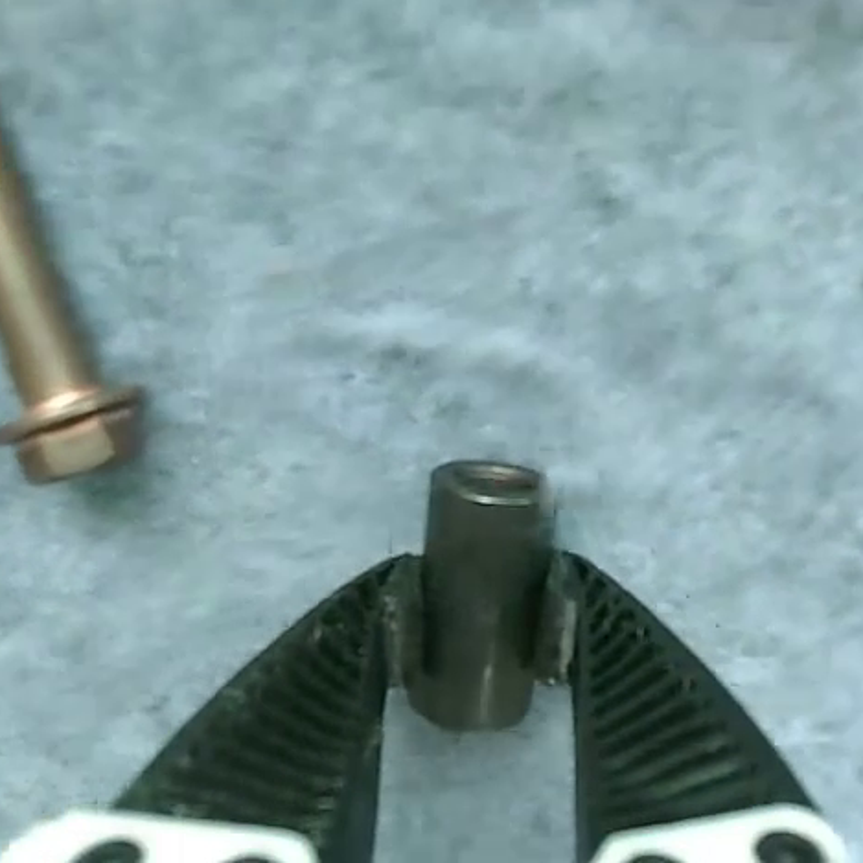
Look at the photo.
Please work out how wide the sleeve is. Use m. Answer in JSON. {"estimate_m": 0.025}
how long is the sleeve actually, not in the image
Use m. Answer in JSON. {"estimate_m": 0.037}
How far does the sleeve lie from the point of view of this shot (m)? Answer in JSON. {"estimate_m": 0.107}
